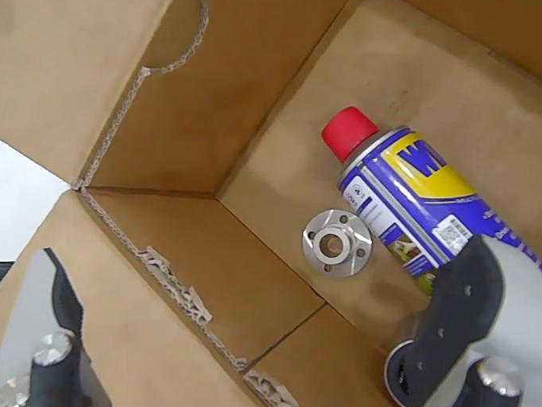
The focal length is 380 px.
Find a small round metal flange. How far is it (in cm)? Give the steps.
Location: (335, 241)
Endpoints: (322, 212), (353, 275)
Size in pixels = √((353 − 322)² + (275 − 212)²) = 70 px
Physical size ≈ 5.6 cm
Depth = focal length × physical size / size in pixels = 380 × 5.6 / 70 = 30.4 cm
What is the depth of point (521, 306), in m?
0.074
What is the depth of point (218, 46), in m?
0.233
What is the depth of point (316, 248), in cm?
30.0
